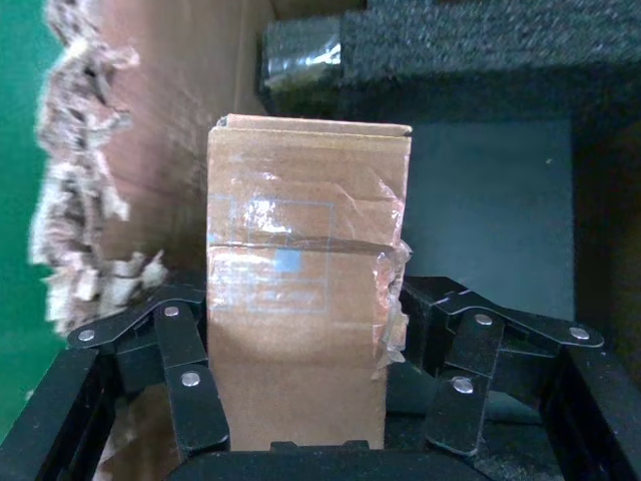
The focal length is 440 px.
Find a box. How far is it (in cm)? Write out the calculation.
Position in the image: (307, 175)
Endpoints: (208, 281), (397, 290)
Size in the image = √((397 − 208)² + (290 − 281)²) = 189 px
Physical size ≈ 5.6 cm
Distance from the camera = focal length × physical size ÷ size in the image = 440 × 5.6 ÷ 189 = 13.0 cm
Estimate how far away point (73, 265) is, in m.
0.12
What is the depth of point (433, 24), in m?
0.26
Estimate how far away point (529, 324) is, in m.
0.12
